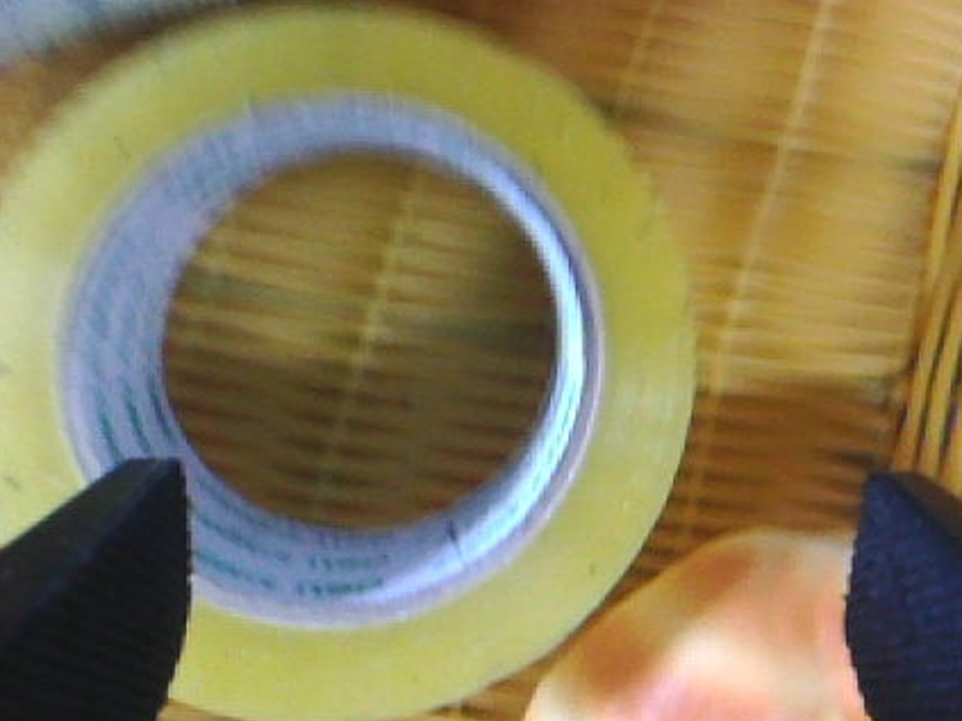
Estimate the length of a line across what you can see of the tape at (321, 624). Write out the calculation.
Real size ≈ 11.2 cm
Opposite edges: (60, 116), (604, 596)
Apparent size = √((604 − 60)² + (596 − 116)²) = 725 px
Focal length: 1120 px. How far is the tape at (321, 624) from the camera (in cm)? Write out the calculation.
Distance from the camera = focal length × real size ÷ apparent size = 1120 × 11.2 ÷ 725 = 17.3 cm
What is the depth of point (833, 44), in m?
0.235
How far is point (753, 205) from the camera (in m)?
0.231
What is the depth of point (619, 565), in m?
0.176
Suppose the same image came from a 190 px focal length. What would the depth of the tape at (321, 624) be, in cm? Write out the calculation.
Distance from the camera = focal length × real size ÷ apparent size = 190 × 11.2 ÷ 725 = 2.9 cm
